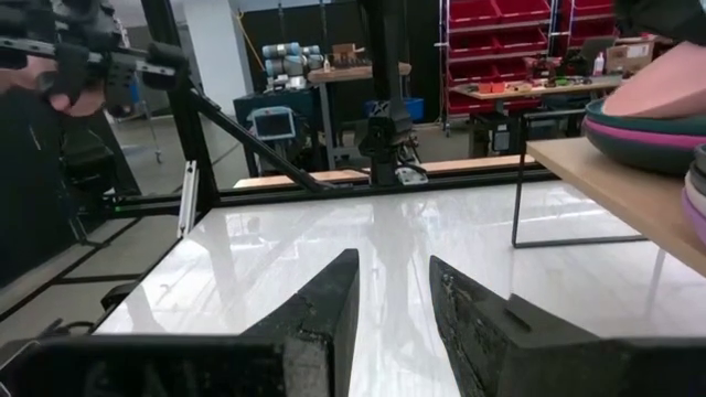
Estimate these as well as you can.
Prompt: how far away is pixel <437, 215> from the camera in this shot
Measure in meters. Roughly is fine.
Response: 0.57

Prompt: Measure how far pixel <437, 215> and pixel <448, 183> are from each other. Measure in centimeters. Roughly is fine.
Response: 12

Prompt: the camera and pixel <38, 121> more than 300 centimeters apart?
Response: No.

